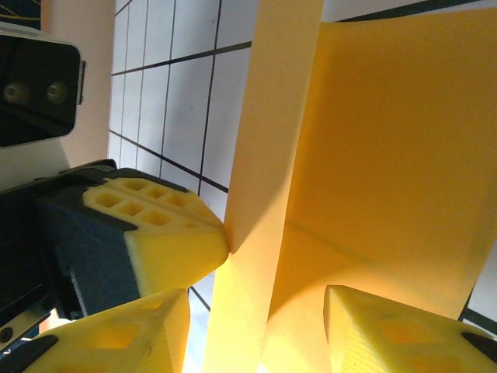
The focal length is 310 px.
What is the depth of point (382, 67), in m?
0.123
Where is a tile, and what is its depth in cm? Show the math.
Location: (230, 69)
Endpoints: (213, 179), (233, 52)
Apparent size = sqrt((233 - 213)^2 + (179 - 52)^2) = 129 px
Real size ≈ 9.4 cm
Depth = focal length * real size / apparent size = 310 * 9.4 / 129 = 22.6 cm
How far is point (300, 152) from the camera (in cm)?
16.2
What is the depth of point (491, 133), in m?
0.094
